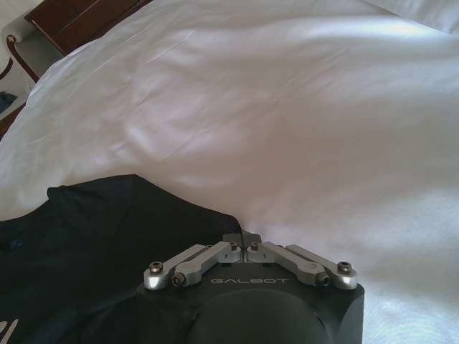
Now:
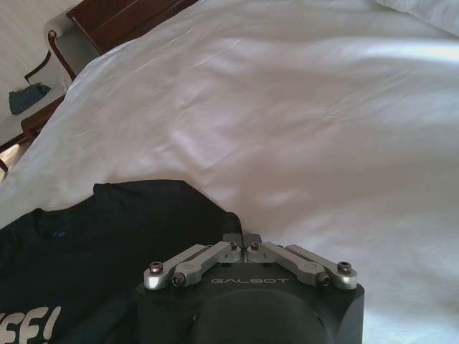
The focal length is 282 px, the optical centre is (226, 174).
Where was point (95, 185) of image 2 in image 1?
[49, 189]
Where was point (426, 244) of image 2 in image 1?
[358, 213]
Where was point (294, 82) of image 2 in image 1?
[244, 68]
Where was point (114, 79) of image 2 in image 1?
[74, 81]
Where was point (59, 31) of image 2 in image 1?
[19, 35]
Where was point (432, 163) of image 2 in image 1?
[366, 134]
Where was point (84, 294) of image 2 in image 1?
[39, 302]
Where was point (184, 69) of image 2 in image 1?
[141, 64]
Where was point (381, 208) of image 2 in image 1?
[320, 183]
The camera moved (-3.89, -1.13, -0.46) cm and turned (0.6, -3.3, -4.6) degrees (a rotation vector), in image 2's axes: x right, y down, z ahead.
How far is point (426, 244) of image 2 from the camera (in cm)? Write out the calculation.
Match in image 1: (358, 213)
Lens distortion: small
Corrected for the turn = (358, 213) rotated by (-0.6, 3.3, 4.6) degrees = (375, 229)
Parallax in x = 375 − 426 = -51 px
Pixels from centre = 375 − 226 = 149 px
Depth = (focal length × move right − pixels from centre × move ahead) ÷ parallax = (282 × (-3.89) − 149 × (-0.46)) ÷ (-51) = (-1096.98 − (-68.54)) ÷ (-51) = -1028.44 ÷ (-51) = 20.2 cm
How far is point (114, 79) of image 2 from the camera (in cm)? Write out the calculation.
Match in image 1: (74, 81)
Lens distortion: small
Corrected for the turn = (74, 81) rotated by (-0.6, 3.3, 4.6) degrees = (102, 76)
Parallax in x = 102 − 114 = -12 px
Pixels from centre = 102 − 226 = -124 px
Depth = (focal length × move right − pixels from centre × move ahead) ÷ parallax = (282 × (-3.89) − (-124) × (-0.46)) ÷ (-12) = (-1096.98 − 57.04) ÷ (-12) = -1154.02 ÷ (-12) = 96.2 cm
